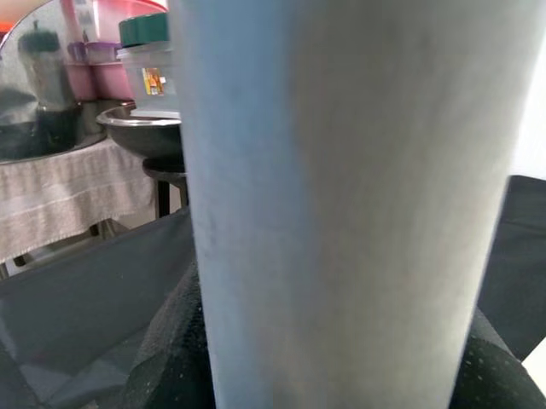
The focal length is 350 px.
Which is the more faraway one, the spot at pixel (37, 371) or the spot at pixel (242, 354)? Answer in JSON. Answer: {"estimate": "spot at pixel (37, 371)"}
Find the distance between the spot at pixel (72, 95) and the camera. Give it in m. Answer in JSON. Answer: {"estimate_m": 0.784}
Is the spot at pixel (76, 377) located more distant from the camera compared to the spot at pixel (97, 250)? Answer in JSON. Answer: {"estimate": false}
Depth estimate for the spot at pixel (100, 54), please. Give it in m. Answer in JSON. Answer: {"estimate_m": 0.815}
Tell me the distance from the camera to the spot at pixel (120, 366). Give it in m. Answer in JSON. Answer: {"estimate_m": 0.229}
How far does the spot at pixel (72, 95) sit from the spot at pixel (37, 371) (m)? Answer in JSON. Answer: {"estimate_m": 0.727}
